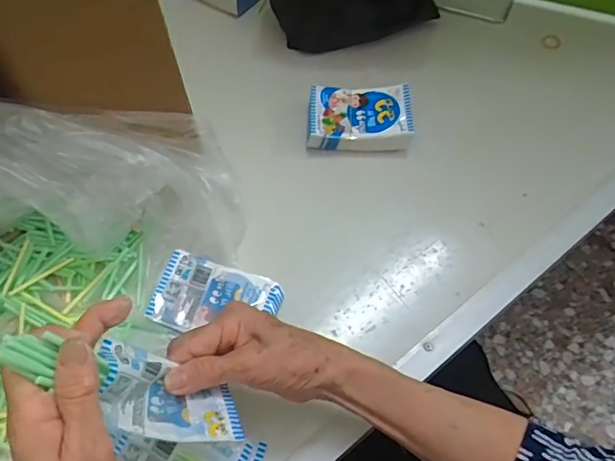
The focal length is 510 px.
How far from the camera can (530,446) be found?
1.145ft

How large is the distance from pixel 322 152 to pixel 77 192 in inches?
10.24

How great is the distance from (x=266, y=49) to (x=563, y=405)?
898 millimetres

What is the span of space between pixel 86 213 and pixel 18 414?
212 mm

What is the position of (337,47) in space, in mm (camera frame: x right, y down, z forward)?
(36, -225, 638)

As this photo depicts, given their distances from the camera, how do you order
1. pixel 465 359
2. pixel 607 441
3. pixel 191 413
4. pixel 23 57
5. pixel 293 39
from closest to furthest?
pixel 191 413 < pixel 23 57 < pixel 293 39 < pixel 465 359 < pixel 607 441

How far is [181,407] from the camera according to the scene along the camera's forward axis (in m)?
0.334

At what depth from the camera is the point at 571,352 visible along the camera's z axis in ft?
3.680

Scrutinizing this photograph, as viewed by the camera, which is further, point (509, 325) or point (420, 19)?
point (509, 325)

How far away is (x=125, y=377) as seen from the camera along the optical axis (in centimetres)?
29.4

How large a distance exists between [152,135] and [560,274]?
1.058 m

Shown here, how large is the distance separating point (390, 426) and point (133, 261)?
0.895ft

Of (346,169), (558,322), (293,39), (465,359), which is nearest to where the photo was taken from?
(346,169)

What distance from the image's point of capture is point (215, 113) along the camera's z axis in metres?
0.741

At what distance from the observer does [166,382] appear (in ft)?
1.066

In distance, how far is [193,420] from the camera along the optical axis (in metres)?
0.321

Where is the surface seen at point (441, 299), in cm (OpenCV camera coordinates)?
(11.9, 6.1, 46.8)

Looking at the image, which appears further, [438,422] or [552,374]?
[552,374]

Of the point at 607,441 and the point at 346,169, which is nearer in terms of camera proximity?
the point at 346,169

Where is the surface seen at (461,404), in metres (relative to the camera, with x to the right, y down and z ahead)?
(0.105, 0.119, 0.363)

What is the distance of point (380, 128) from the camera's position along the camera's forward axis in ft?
1.750

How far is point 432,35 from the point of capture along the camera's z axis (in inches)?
25.10

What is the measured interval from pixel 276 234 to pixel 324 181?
106 mm
